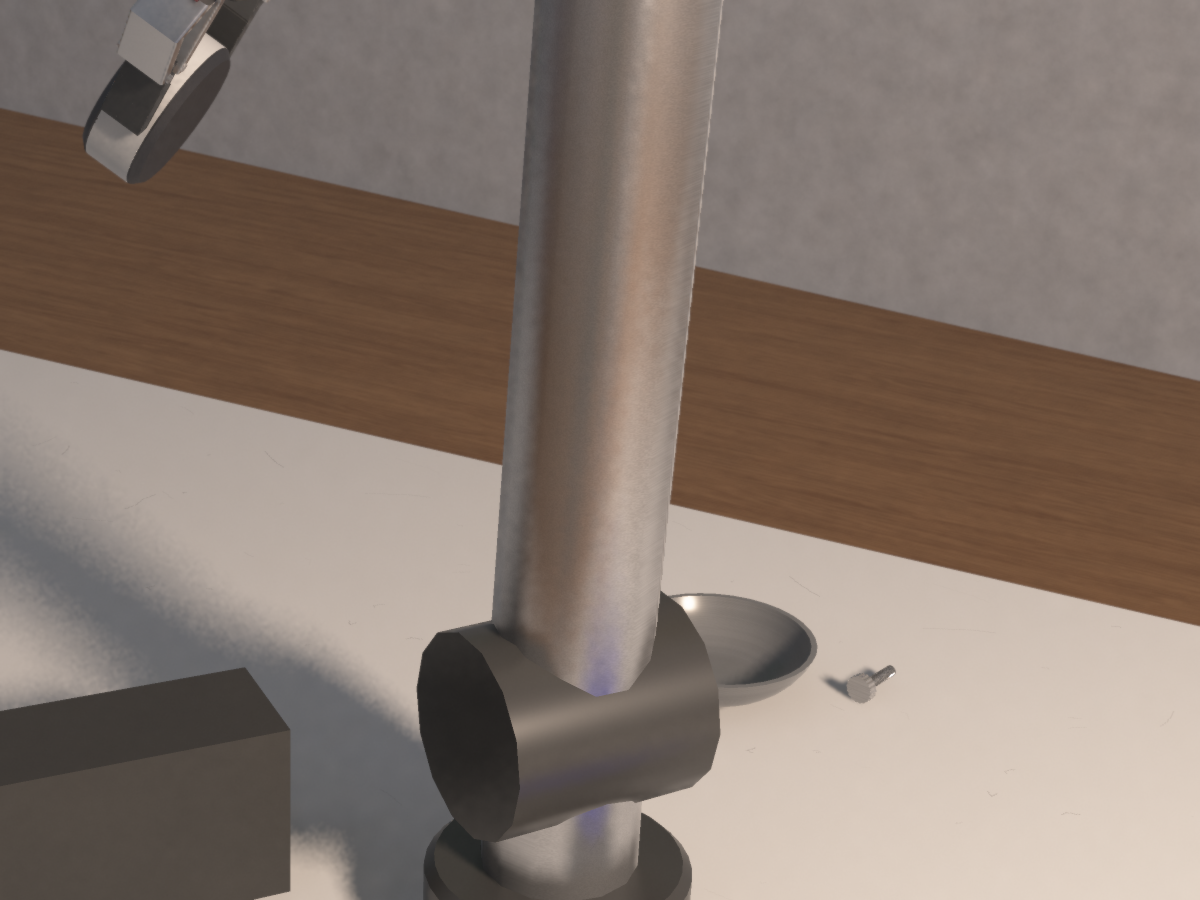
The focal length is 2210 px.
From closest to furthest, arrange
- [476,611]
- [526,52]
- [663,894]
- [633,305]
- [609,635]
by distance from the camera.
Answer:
[633,305] → [609,635] → [663,894] → [476,611] → [526,52]

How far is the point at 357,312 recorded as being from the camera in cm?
388.6

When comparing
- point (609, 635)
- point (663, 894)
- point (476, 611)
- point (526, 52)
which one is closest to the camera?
point (609, 635)

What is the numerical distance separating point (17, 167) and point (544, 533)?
4.053 meters

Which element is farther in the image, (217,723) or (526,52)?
(526,52)

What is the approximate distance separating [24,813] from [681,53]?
0.384 m

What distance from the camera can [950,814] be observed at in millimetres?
997

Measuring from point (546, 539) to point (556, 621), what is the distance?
33 mm

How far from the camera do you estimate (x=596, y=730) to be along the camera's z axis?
0.819 metres

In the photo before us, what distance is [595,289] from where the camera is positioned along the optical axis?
0.752 m

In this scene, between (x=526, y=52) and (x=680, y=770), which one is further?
(x=526, y=52)

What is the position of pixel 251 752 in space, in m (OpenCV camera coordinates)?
(-0.139, 0.120, 0.880)

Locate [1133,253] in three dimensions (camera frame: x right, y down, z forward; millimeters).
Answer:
(914, -336, 3783)

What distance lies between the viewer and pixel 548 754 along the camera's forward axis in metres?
0.810

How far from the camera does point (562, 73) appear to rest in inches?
28.67

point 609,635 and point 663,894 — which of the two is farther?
point 663,894

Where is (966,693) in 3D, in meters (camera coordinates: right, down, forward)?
(0.183, 0.122, 1.104)

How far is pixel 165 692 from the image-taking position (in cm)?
90.7

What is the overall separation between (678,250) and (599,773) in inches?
7.98

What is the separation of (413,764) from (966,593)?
0.354 m

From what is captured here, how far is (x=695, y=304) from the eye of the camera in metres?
4.026

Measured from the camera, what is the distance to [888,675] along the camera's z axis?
1.101 meters

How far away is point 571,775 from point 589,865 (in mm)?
54
